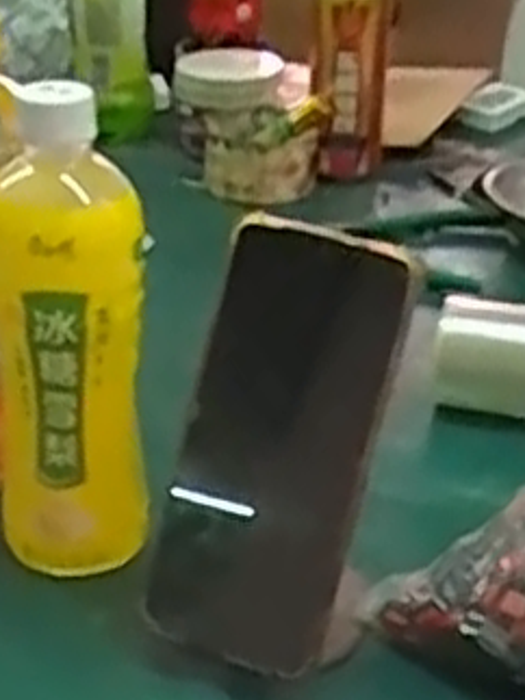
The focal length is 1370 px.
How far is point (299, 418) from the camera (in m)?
0.516
